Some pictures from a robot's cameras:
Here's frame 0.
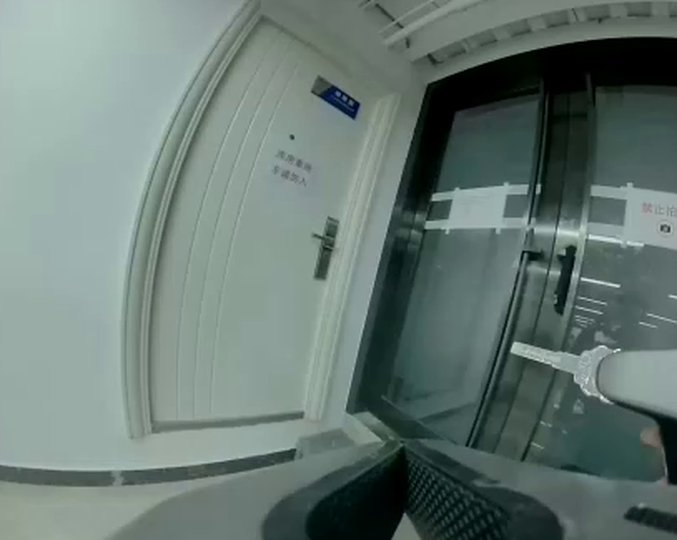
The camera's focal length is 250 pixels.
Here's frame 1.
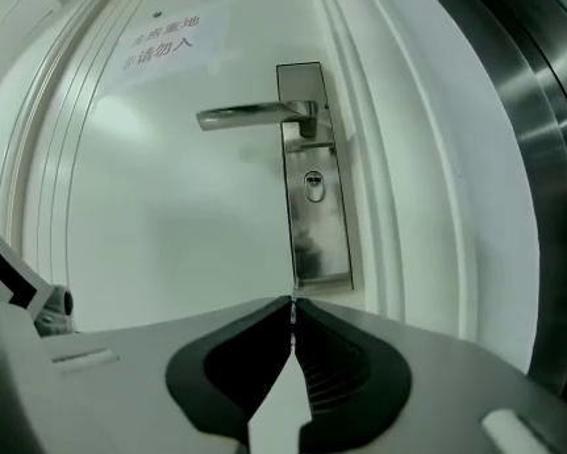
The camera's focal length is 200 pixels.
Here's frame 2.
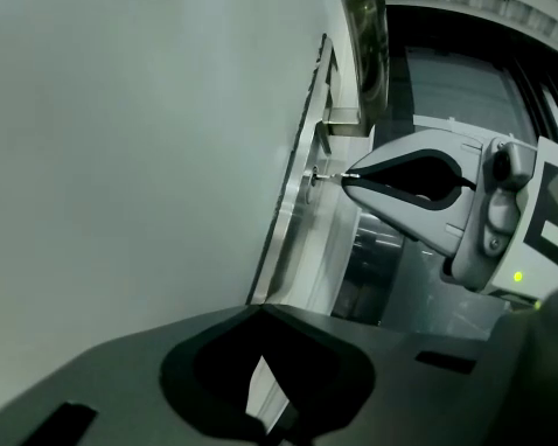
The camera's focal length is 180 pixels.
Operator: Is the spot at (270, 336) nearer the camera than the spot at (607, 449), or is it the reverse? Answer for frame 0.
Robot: I'd say the spot at (607, 449).
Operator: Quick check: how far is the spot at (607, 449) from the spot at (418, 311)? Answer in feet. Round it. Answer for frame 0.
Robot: Estimated: 4 feet.
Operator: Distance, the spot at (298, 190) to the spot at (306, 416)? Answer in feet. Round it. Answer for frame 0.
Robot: About 4 feet.
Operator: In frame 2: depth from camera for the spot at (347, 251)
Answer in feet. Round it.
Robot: The camera is 1 foot from the spot at (347, 251).
